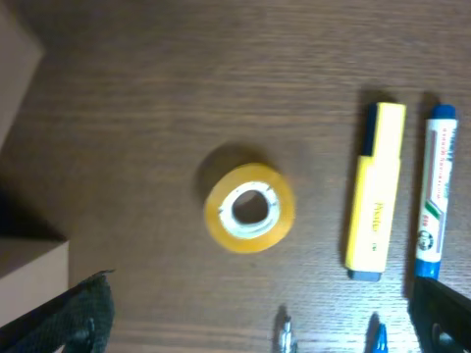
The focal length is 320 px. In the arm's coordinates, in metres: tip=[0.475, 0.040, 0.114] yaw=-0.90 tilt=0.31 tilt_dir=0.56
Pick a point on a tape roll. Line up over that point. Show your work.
Tape roll: pixel (245, 238)
Spot straight below the gripper: (258, 204)
Offset right in the image ≈ -0.009 m
Offset up in the image ≈ -0.019 m
Image right, in the arm's axes = (cos(yaw), sin(yaw)) = (cos(-0.90), sin(-0.90)) = (0.622, -0.783)
Image up, in the arm's axes = (-sin(yaw), cos(yaw)) = (0.783, 0.622)
Move = offset right × image right + offset up × image up = -0.009 × (0.622, -0.783) + (-0.019) × (0.783, 0.622) = (-0.020, -0.005) m
Goal = tip + move = (0.475, 0.040) + (-0.020, -0.005) = (0.455, 0.035) m
Length of the move = √((-0.020)² + (-0.005)²) = 0.021 m
Lined up to begin with (within 0.02 m)? 0.021 ≥ 0.02, so no
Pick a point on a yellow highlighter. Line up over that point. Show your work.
Yellow highlighter: pixel (379, 160)
Spot straight below the gripper: (258, 204)
Offset right in the image ≈ 0.075 m
Offset up in the image ≈ 0.031 m
Image right, in the arm's axes = (cos(yaw), sin(yaw)) = (cos(-0.90), sin(-0.90)) = (0.622, -0.783)
Image up, in the arm's axes = (-sin(yaw), cos(yaw)) = (0.783, 0.622)
Move = offset right × image right + offset up × image up = 0.075 × (0.622, -0.783) + 0.031 × (0.783, 0.622) = (0.071, -0.039) m
Goal = tip + move = (0.475, 0.040) + (0.071, -0.039) = (0.546, 0.001) m
Length of the move = √(0.071² + (-0.039)²) = 0.081 m
Lined up to begin with (within 0.02 m)? 0.081 ≥ 0.02, so no
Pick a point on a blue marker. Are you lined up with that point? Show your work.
Blue marker: pixel (442, 124)
Spot straight below the gripper: (258, 204)
Offset right in the image ≈ 0.114 m
Offset up in the image ≈ 0.054 m
Image right, in the arm's axes = (cos(yaw), sin(yaw)) = (cos(-0.90), sin(-0.90)) = (0.622, -0.783)
Image up, in the arm's axes = (-sin(yaw), cos(yaw)) = (0.783, 0.622)
Move = offset right × image right + offset up × image up = 0.114 × (0.622, -0.783) + 0.054 × (0.783, 0.622) = (0.113, -0.056) m
Goal = tip + move = (0.475, 0.040) + (0.113, -0.056) = (0.588, -0.016) m
Length of the move = √(0.113² + (-0.056)²) = 0.126 m
Lined up (within 0.02 m)? 0.126 ≥ 0.02, so no
